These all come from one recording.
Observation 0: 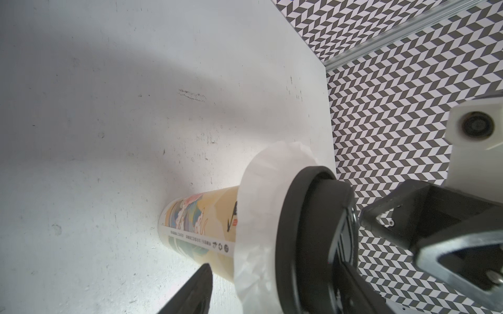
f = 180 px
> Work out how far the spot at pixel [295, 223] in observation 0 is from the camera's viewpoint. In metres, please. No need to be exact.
About 0.08 m.
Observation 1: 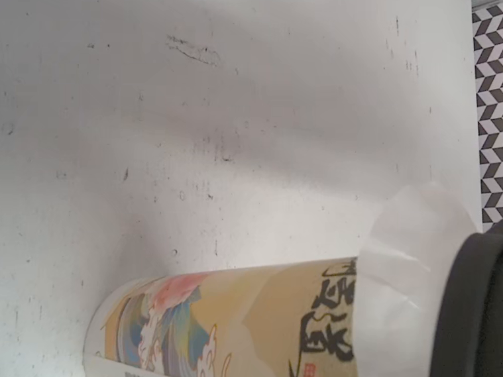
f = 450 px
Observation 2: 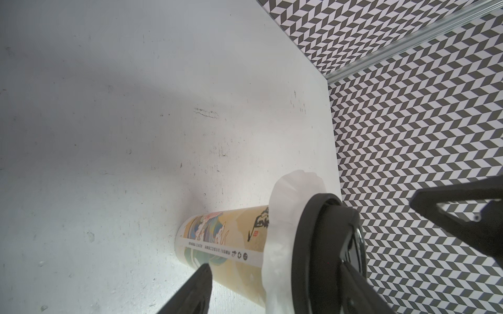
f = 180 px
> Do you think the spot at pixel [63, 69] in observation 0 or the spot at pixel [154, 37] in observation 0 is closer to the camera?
The spot at pixel [63, 69] in observation 0.
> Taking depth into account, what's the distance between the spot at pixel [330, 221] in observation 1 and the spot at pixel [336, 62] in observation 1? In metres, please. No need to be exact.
About 0.14 m.
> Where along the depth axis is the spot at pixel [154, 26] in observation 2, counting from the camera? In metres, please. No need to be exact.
About 0.23 m.
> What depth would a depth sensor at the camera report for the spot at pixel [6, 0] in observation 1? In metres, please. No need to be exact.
About 0.20 m.
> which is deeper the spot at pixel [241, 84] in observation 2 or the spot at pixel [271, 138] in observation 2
The spot at pixel [271, 138] in observation 2.
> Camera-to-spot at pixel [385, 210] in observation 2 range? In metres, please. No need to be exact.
About 0.70 m.
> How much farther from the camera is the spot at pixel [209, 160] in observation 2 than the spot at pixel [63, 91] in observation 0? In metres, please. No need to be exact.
0.12 m.
